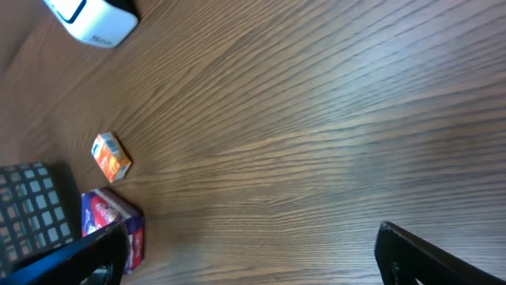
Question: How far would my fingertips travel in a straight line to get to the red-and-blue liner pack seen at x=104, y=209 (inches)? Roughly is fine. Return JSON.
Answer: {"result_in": 17}

